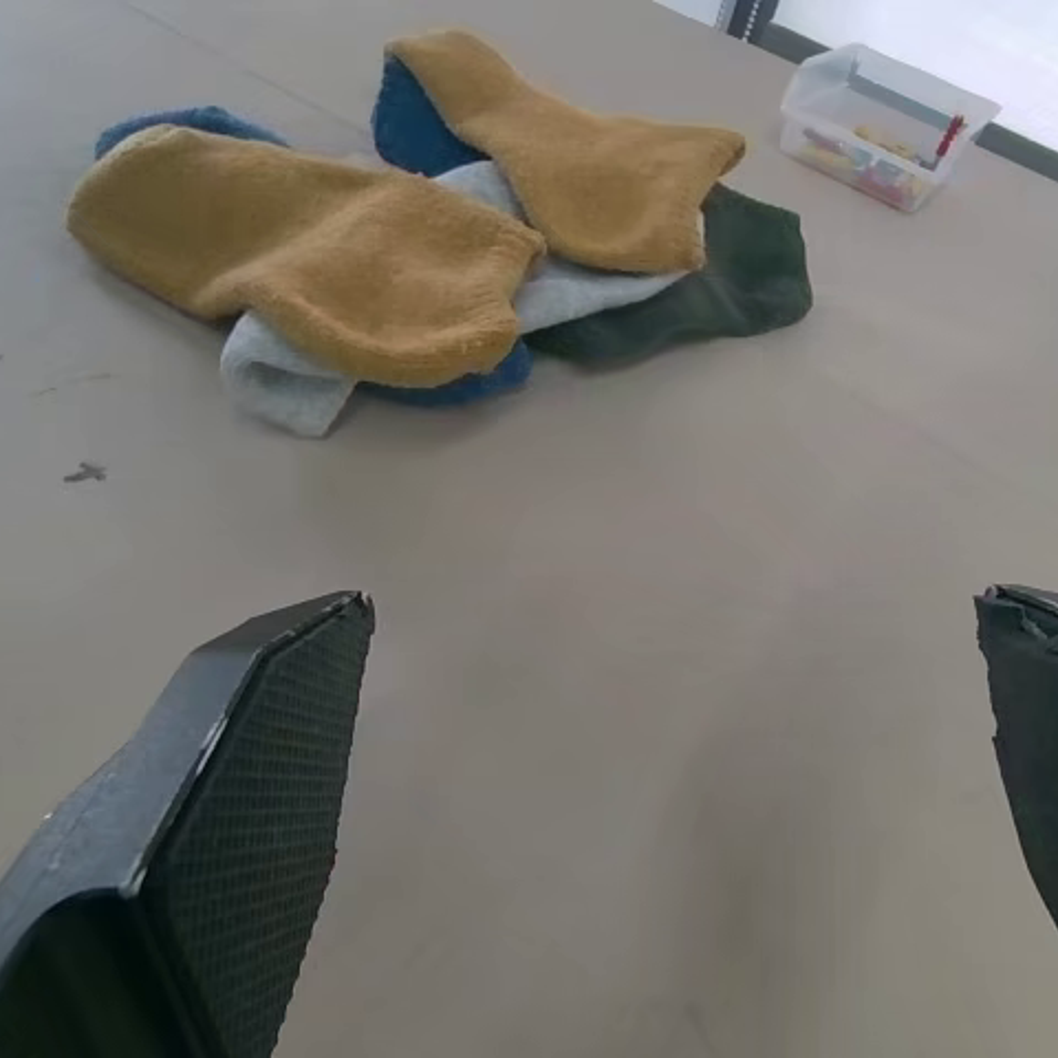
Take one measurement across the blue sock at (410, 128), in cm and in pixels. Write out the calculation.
True size ≈ 2.8 cm
Endpoints: (380, 155), (435, 108)
Size in the image = sqrt((435 - 380)^2 + (155 - 108)^2) = 72 px
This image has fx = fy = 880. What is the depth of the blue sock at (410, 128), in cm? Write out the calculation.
Distance from the camera = focal length * true size / size in the image = 880 * 2.8 / 72 = 34.2 cm
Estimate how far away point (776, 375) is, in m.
0.33
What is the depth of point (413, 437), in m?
0.26
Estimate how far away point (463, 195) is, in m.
0.27
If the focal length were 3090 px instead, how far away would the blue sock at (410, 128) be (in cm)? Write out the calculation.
Distance from the camera = focal length * true size / size in the image = 3090 * 2.8 / 72 = 120.2 cm
